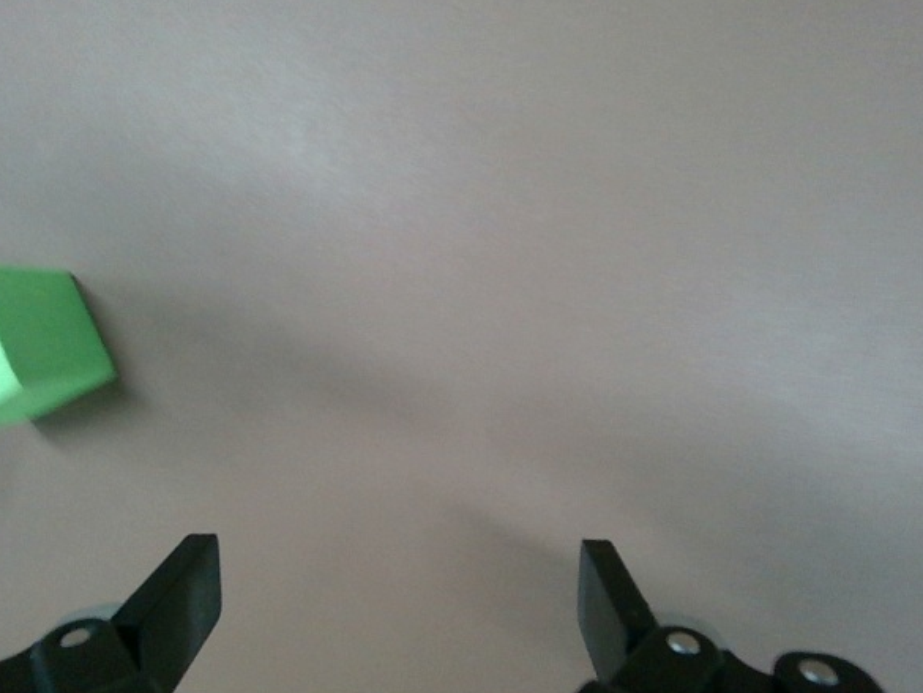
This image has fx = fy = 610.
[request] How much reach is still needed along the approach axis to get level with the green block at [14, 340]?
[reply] Approximately 10.3 cm.
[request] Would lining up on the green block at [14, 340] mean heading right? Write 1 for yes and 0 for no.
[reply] 0
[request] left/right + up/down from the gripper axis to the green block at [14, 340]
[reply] 17.4 cm to the left and 5.3 cm up.
